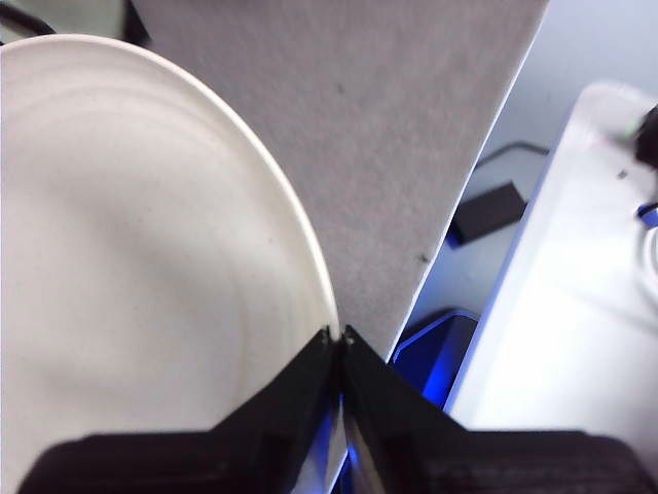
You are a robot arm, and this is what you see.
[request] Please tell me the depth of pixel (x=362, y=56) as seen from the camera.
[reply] Approx. 39.5 centimeters
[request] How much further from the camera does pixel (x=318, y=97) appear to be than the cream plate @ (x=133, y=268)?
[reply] Approx. 21.7 centimeters
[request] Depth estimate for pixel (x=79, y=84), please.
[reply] Approx. 14.8 centimeters
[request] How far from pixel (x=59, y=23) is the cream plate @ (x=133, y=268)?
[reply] Approx. 26.2 centimeters
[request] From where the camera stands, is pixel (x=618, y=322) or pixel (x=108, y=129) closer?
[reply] Pixel (x=108, y=129)
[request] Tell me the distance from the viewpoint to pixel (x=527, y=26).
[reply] Approx. 40.7 centimeters
